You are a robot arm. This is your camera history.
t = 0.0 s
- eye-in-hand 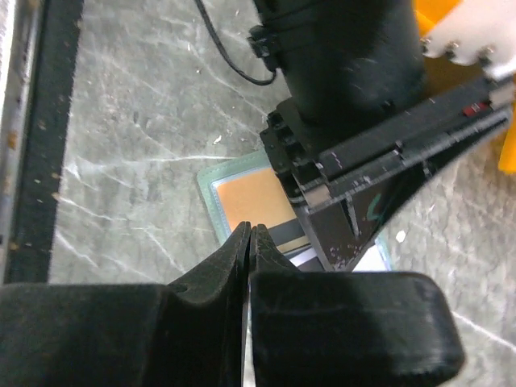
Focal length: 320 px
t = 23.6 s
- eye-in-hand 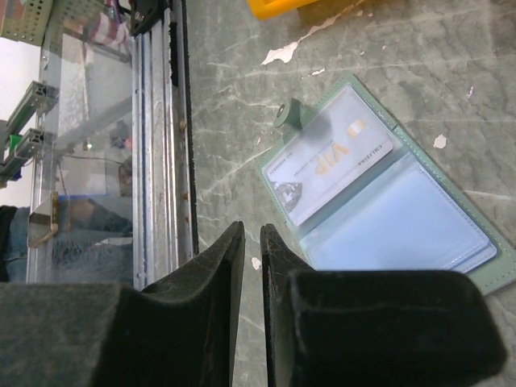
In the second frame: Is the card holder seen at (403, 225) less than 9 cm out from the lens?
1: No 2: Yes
1
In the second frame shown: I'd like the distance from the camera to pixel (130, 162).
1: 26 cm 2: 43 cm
2
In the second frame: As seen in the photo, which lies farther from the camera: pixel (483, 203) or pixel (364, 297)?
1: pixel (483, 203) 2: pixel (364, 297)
1
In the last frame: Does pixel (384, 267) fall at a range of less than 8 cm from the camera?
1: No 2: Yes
1
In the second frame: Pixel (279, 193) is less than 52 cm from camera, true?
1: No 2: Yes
2
